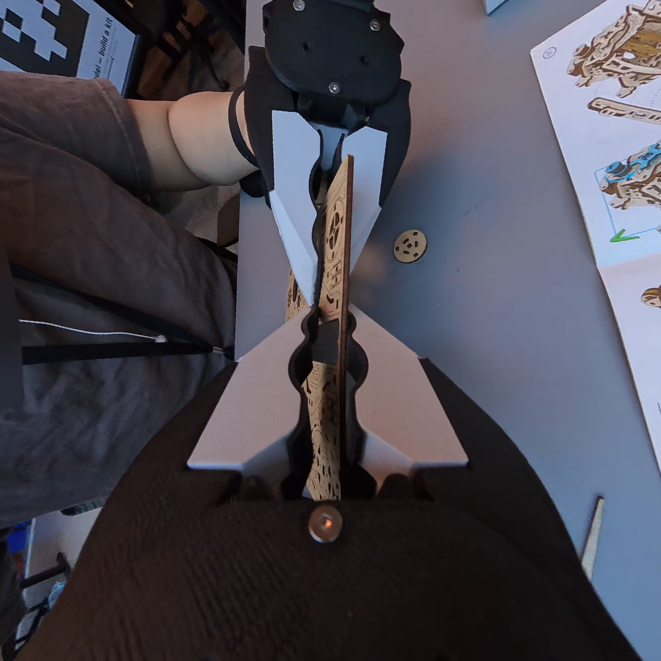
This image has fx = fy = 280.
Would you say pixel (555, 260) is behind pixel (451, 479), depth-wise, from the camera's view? yes
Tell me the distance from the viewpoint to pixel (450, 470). 6.3 cm
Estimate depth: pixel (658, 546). 12.6 cm
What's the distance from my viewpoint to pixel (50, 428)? 23.6 cm
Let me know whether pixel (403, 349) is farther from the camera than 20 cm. no
